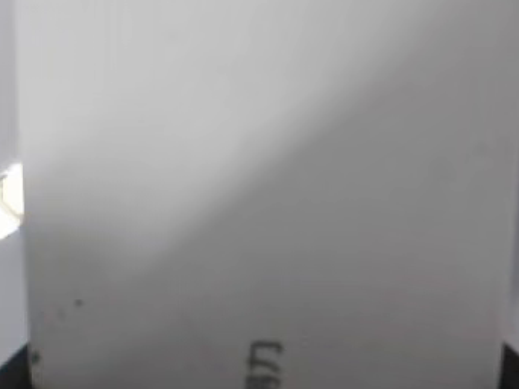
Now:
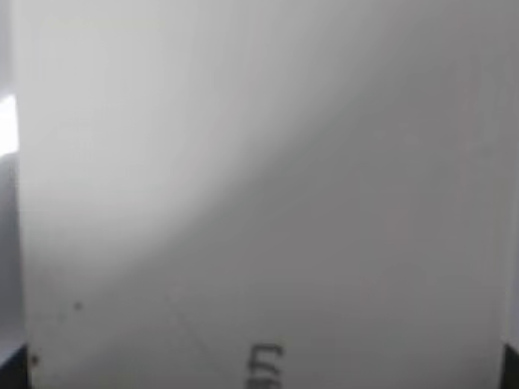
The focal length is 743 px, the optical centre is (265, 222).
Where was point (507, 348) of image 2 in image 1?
on the gripper
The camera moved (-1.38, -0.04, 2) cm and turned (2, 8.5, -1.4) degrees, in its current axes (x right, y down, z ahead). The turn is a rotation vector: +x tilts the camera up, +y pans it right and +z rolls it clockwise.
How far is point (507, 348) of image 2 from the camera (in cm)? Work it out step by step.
In image 1: it moves with the camera, so can't triangulate
Depth by eye ~ 10.9 cm
